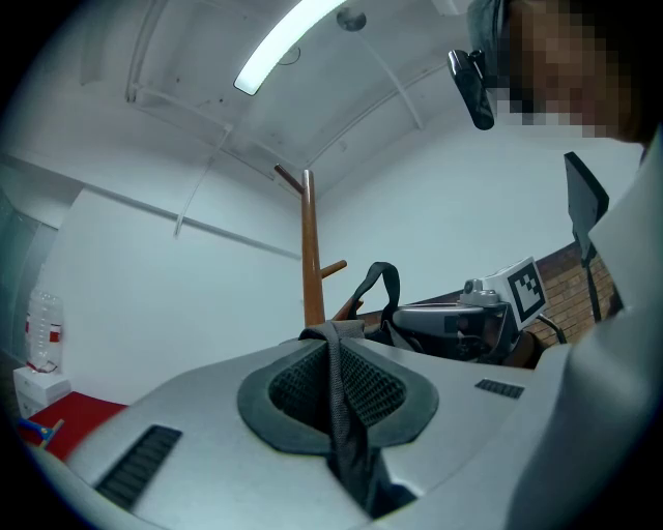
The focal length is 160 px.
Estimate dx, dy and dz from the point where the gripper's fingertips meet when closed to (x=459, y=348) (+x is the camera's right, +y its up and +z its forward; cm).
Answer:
(15.2, -5.6, 4.3)

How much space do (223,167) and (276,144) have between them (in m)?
0.675

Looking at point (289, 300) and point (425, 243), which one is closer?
point (425, 243)

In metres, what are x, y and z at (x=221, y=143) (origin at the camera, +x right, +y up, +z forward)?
(-1.187, 1.266, 1.205)

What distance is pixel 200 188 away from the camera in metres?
1.085

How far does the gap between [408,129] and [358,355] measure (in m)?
2.124

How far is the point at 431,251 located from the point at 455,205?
399mm

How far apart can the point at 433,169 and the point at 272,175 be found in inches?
69.88

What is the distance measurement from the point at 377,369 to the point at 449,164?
161.5 cm

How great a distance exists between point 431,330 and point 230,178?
193.2 cm

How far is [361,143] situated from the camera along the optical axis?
4.915ft

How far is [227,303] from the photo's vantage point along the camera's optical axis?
1067mm

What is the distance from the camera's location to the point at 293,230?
181.9cm

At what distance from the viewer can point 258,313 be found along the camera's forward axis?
1.227 m

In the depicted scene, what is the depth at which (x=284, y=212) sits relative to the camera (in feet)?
5.857

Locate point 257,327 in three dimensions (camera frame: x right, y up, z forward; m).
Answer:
(-0.632, -0.540, 1.176)

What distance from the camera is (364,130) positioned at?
4.478 ft

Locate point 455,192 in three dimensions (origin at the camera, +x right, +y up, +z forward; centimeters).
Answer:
(93.4, 54.5, 96.8)

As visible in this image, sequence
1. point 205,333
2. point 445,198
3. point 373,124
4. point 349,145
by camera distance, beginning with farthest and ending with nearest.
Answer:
point 349,145, point 373,124, point 445,198, point 205,333

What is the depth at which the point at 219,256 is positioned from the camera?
44.11 inches

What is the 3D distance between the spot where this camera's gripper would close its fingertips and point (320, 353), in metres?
0.024

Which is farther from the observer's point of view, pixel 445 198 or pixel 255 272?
pixel 255 272

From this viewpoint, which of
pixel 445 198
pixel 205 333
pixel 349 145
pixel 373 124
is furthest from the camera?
pixel 349 145

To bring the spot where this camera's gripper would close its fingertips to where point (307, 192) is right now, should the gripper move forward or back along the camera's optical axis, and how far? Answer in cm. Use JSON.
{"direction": "forward", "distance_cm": 24.8}

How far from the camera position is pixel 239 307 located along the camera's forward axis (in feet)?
3.707

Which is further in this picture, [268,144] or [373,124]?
[268,144]

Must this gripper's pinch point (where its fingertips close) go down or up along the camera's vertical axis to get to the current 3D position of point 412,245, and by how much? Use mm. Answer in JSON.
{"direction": "up", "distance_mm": 186}
